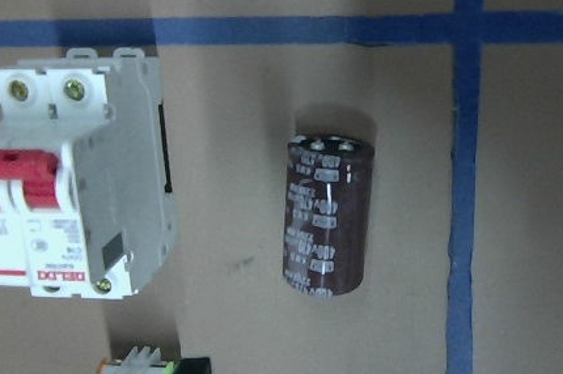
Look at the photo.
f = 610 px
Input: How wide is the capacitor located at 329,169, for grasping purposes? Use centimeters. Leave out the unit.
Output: 2.8
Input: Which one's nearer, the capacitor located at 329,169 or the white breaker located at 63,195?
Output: white breaker
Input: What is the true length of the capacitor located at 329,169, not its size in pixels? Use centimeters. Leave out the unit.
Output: 5.6
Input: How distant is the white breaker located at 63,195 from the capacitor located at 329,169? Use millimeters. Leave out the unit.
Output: 78
